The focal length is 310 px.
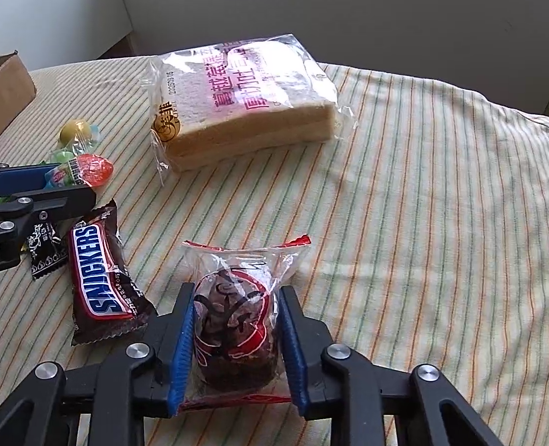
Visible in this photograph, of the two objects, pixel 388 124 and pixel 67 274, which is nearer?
pixel 67 274

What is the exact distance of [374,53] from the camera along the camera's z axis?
1.876ft

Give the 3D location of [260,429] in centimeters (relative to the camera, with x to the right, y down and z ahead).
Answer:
(-0.3, 8.2, 10.1)

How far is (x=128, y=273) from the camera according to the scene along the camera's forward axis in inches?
5.21

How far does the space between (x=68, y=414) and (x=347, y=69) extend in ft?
0.922

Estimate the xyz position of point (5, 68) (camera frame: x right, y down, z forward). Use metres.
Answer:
(-0.281, -0.168, 0.199)

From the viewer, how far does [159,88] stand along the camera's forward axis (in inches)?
6.38

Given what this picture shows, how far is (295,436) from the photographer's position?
9.9 cm

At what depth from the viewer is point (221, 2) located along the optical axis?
0.552 meters

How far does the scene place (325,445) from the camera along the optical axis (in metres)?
0.096

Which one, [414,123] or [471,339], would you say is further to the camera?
[414,123]

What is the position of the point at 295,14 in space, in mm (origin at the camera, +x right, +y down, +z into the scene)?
(60, -445, 545)

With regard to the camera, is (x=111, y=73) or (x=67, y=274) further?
(x=111, y=73)

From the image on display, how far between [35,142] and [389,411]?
311 millimetres

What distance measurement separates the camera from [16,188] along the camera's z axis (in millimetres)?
142

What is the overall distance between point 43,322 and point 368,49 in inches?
27.74

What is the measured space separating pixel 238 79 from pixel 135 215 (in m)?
0.100

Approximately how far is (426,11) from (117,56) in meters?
0.788

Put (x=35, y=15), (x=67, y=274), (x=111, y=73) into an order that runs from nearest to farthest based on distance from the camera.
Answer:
1. (x=67, y=274)
2. (x=111, y=73)
3. (x=35, y=15)

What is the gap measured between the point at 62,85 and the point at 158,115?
0.740 feet

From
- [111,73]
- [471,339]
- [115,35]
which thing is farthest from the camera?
[115,35]

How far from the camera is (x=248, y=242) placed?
0.151m

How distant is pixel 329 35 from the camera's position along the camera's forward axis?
0.569 m
